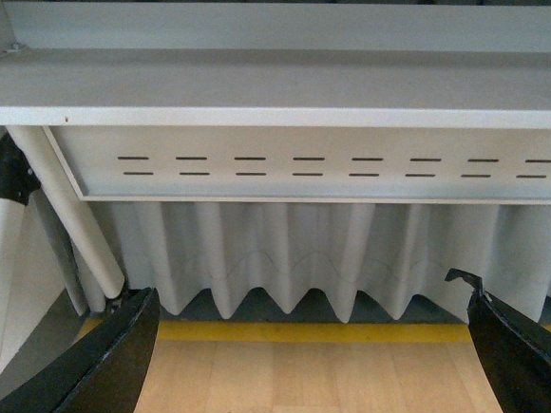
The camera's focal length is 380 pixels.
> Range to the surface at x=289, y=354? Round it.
~74 cm
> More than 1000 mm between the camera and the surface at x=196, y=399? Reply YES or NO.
NO
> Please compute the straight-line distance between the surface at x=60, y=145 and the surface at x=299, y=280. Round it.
~49 cm
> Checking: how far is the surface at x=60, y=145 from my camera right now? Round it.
~51 cm
